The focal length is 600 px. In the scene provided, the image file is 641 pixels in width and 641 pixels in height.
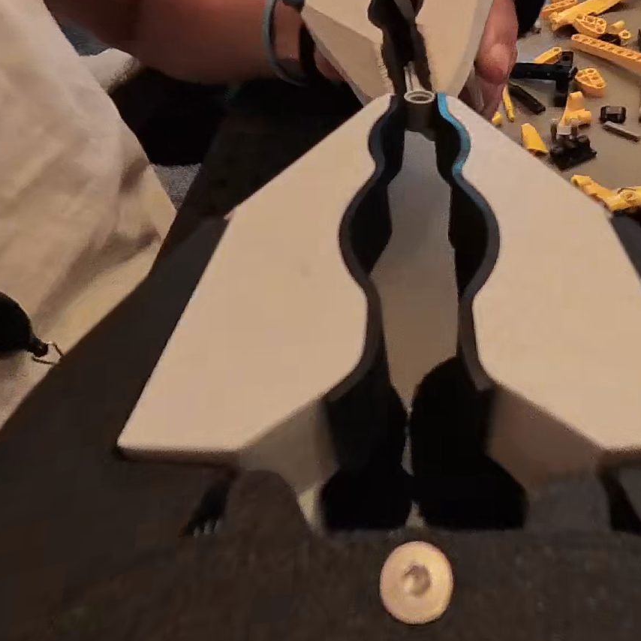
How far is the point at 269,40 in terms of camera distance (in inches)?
14.91

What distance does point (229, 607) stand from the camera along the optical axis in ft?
0.189

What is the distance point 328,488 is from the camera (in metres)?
0.276

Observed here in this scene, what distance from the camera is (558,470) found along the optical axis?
0.069m

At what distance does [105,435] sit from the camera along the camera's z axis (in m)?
0.075

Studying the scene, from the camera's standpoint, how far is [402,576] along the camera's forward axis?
58 millimetres

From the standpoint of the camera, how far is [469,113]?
11.4cm
